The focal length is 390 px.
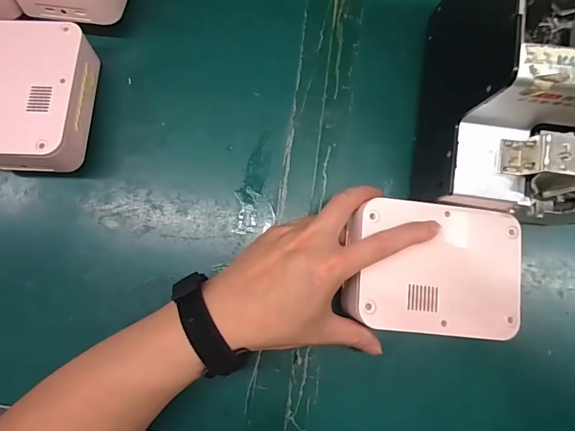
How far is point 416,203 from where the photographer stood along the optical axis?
30.6 cm

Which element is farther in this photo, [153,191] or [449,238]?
[153,191]

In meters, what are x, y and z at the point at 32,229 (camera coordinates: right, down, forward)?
(-0.243, 0.014, 0.344)

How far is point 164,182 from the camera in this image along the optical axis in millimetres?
355

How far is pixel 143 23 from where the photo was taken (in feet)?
1.195

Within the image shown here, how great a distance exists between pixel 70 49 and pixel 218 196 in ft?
0.588

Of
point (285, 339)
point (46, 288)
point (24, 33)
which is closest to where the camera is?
point (285, 339)

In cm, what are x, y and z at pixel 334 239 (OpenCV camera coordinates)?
(3.3, 1.8, 28.9)

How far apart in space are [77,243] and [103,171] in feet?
0.238

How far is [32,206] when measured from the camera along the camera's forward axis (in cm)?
34.3

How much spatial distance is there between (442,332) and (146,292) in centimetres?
24.9

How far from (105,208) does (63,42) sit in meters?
0.149

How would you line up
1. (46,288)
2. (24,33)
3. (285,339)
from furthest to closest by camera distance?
(46,288) > (24,33) > (285,339)

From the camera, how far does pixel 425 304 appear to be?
12.01 inches

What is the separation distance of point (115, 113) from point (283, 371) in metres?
0.286

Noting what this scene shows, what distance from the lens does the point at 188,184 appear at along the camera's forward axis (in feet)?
1.167

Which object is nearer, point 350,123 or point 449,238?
point 449,238

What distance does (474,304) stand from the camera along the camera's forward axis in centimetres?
31.3

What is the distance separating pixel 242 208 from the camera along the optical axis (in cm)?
35.7

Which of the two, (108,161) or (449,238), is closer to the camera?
(449,238)

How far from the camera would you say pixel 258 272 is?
27.5cm

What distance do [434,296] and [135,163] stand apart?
283 mm

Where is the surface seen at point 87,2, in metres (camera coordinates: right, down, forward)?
(-0.175, -0.186, 0.314)
